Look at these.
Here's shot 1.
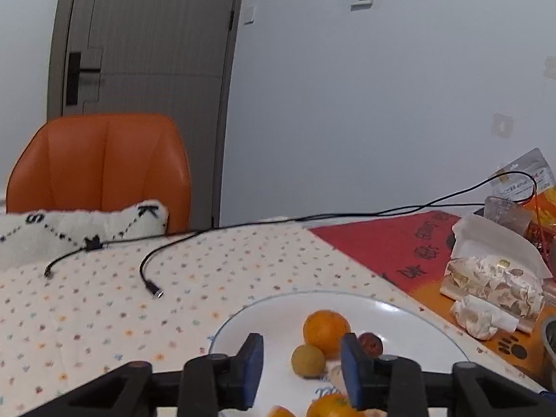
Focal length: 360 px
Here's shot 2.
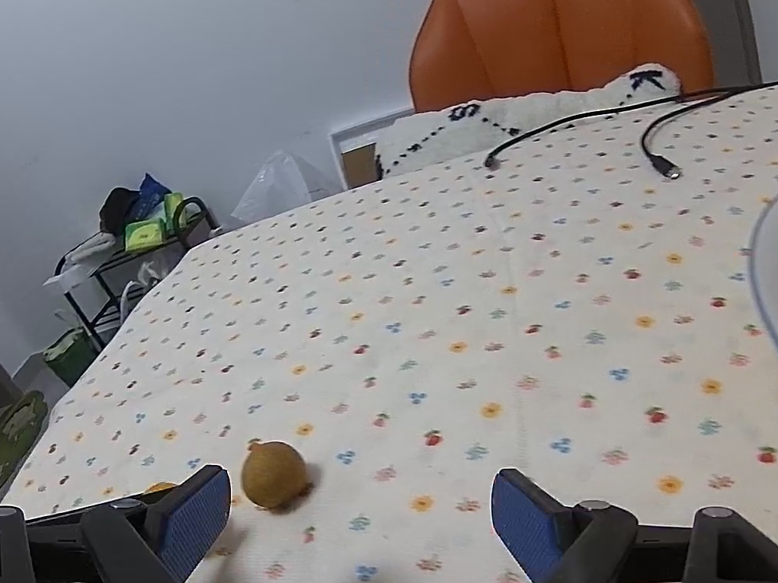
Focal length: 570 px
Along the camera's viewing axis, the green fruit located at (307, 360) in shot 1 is 0.273 m out.
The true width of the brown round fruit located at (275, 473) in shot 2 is 0.030 m.
